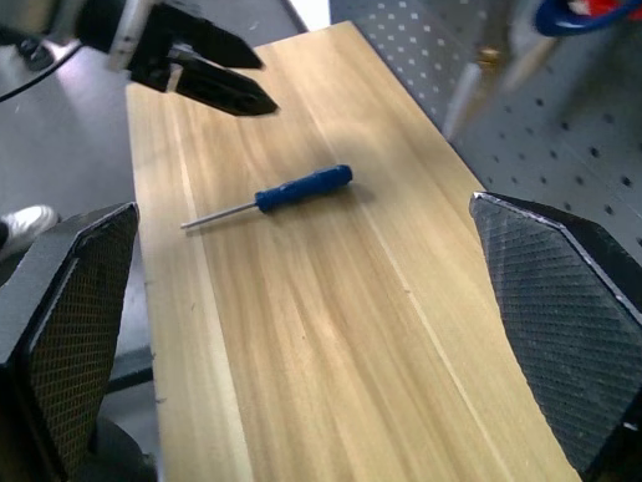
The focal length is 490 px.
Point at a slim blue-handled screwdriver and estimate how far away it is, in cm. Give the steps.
Location: (326, 179)
Endpoints: (182, 228), (351, 172)
Size in the image = √((351 − 182)² + (228 − 172)²) = 178 px
Actual size ≈ 15.5 cm
Depth = focal length × actual size ÷ size in the image = 490 × 15.5 ÷ 178 = 42.7 cm
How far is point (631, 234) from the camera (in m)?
0.267
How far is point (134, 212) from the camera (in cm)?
10.1
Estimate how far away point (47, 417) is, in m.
0.062
